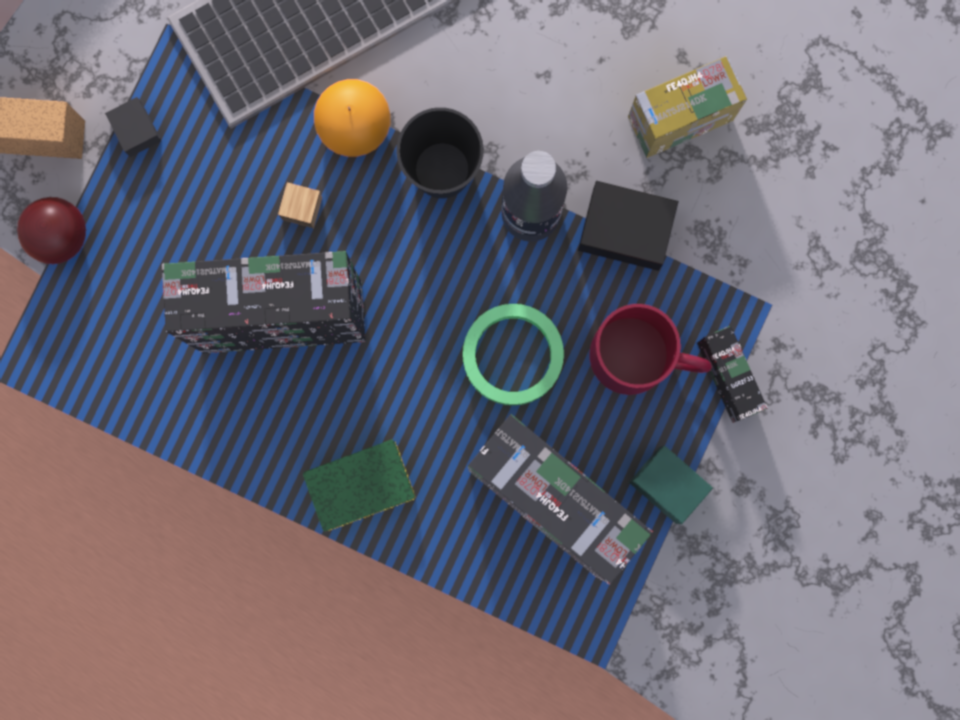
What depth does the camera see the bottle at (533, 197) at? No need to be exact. 1.6 metres
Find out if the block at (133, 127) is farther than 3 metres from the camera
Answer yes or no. no
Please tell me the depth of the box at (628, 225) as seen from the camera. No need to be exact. 1.7 metres
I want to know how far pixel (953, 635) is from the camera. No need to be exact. 1.7 metres
